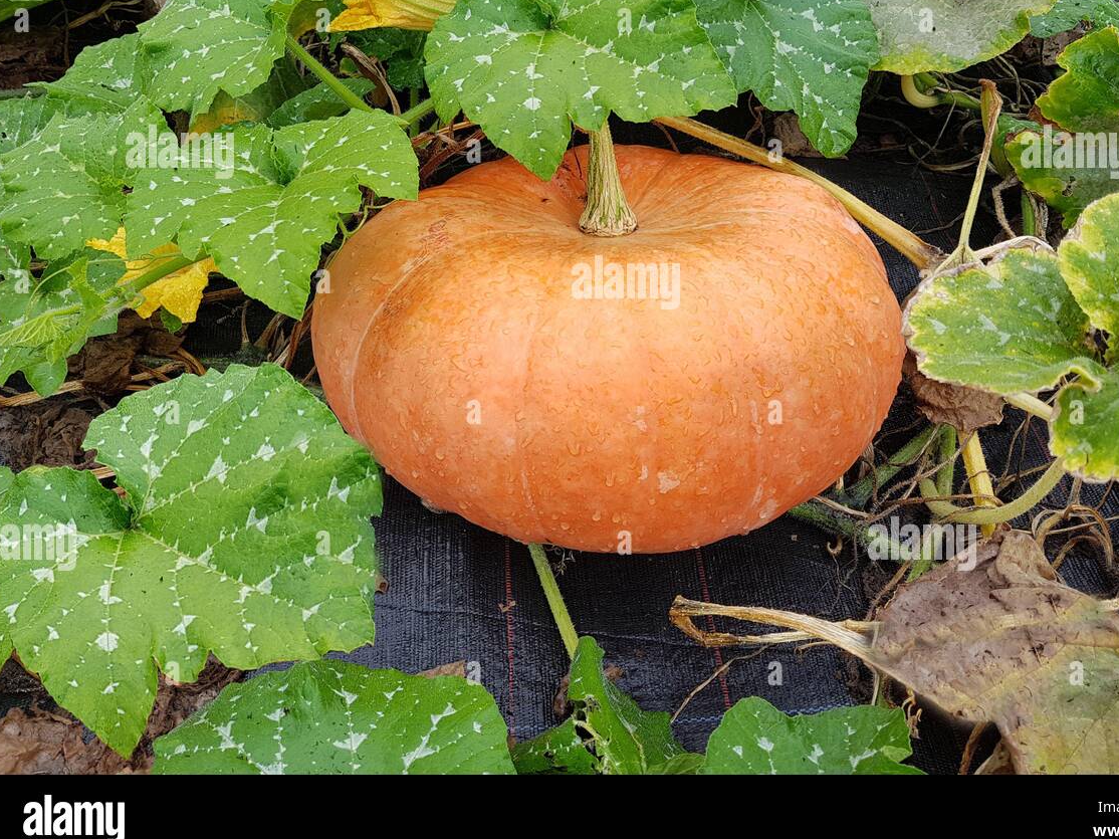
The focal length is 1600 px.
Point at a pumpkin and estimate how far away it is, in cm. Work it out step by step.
Position in the image: (611, 350)
Edges: (317, 350), (903, 350)
Span in the image = 903 − 317 = 586 px
Actual span ≈ 36.0 cm
Distance = focal length × actual span ÷ span in the image = 1600 × 36.0 ÷ 586 = 98.3 cm
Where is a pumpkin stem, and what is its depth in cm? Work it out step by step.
Position in the image: (605, 191)
Edges: (604, 120), (609, 235)
Span in the image = √((609 − 604)² + (235 − 120)²) = 115 px
Actual span ≈ 7.6 cm
Distance = focal length × actual span ÷ span in the image = 1600 × 7.6 ÷ 115 = 105.7 cm
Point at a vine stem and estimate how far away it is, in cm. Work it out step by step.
Position in the image: (839, 194)
Edges: (664, 116), (940, 259)
Span in the image = √((940 − 664)² + (259 − 116)²) = 311 px
Actual span ≈ 21.8 cm
Distance = focal length × actual span ÷ span in the image = 1600 × 21.8 ÷ 311 = 112.2 cm
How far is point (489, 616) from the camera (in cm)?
101.9
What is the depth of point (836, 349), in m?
0.99
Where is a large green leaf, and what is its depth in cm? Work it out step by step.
Position in the image: (340, 725)
Edges: (155, 742), (502, 722)
Span in the image = √((502 − 155)² + (742 − 722)²) = 348 px
Actual span ≈ 18.3 cm
Distance = focal length × actual span ÷ span in the image = 1600 × 18.3 ÷ 348 = 84.1 cm
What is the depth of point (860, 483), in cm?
109.2
